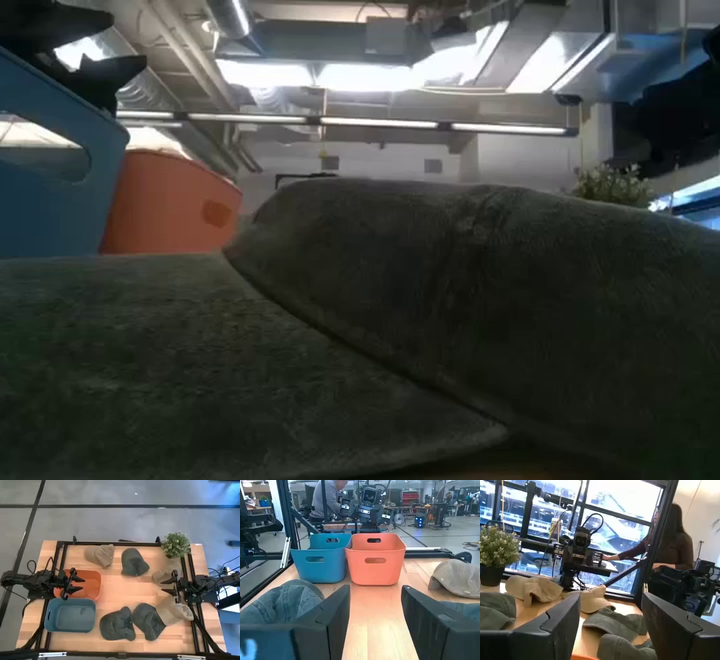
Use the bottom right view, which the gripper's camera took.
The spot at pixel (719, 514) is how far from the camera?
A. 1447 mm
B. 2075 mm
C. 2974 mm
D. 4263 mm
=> C
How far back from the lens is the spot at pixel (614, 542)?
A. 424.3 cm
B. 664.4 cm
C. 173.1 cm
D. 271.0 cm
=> D
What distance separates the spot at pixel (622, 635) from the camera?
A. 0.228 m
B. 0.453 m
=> B
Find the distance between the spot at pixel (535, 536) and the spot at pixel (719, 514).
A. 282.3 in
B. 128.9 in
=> B
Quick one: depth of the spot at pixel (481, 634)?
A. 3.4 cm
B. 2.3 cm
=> A
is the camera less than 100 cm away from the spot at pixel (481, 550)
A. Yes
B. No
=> A
